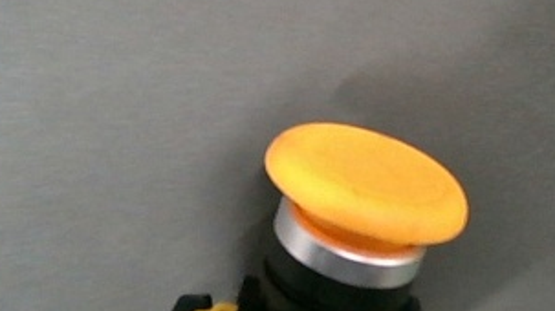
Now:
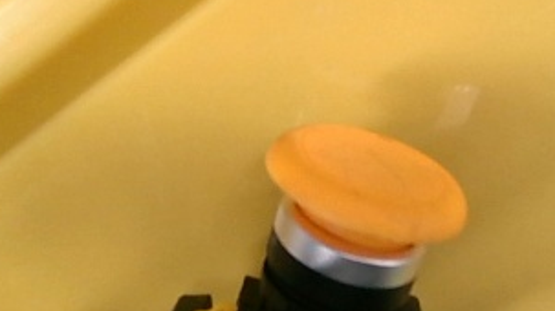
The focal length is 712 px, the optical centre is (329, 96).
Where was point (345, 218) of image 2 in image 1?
moved
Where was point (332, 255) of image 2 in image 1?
moved
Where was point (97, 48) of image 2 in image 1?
out of view
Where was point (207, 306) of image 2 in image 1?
on the gripper
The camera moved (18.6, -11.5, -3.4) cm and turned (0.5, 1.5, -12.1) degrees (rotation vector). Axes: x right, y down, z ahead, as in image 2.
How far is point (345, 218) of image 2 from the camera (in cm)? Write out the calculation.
Same point in image 1: it moved, so can't triangulate
Estimated depth: about 12.4 cm
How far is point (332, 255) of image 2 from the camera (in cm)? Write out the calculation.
Same point in image 1: it moved, so can't triangulate
Estimated depth: about 12.7 cm
